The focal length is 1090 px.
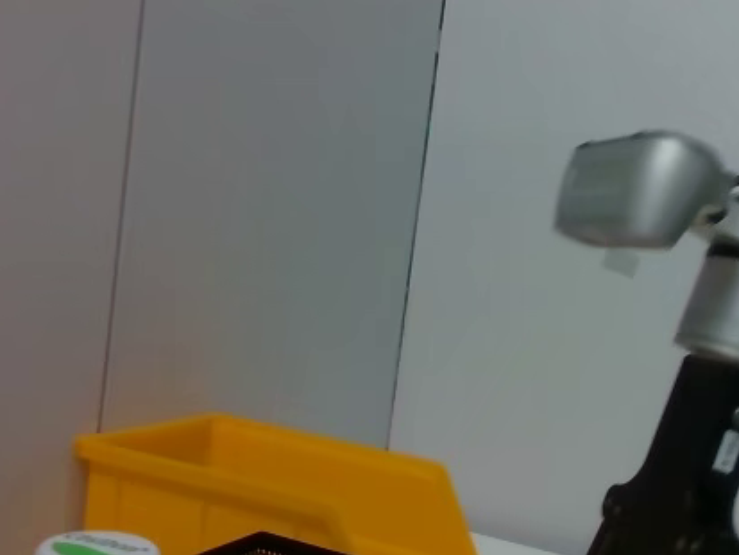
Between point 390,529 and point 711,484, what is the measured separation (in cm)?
23.2

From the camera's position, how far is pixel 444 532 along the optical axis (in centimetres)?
68.7

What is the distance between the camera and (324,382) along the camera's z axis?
3.018ft

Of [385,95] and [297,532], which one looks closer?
[297,532]

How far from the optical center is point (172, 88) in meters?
0.69

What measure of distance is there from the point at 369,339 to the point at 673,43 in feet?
1.21

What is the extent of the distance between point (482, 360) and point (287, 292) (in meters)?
0.24

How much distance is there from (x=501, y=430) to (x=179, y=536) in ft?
1.43

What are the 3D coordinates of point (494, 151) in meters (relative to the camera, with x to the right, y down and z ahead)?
(0.115, -0.116, 1.000)

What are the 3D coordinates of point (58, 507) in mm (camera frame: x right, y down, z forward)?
(-184, 137, 656)

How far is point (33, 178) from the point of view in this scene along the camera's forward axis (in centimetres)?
60.4

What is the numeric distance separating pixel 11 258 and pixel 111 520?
16.9 centimetres

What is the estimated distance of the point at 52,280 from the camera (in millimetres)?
626

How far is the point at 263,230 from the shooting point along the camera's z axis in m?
0.81

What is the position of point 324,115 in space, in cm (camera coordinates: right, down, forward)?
(-3.5, -12.7, 85.8)

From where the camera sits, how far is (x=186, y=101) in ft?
2.32

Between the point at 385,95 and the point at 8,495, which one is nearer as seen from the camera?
the point at 8,495

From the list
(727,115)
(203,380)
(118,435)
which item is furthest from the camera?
(727,115)

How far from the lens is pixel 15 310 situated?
605 mm

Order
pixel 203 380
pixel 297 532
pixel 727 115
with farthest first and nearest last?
pixel 727 115 > pixel 203 380 > pixel 297 532

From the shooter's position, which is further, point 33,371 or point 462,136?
point 462,136

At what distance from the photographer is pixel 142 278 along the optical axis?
2.276ft

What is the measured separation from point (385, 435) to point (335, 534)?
464 mm
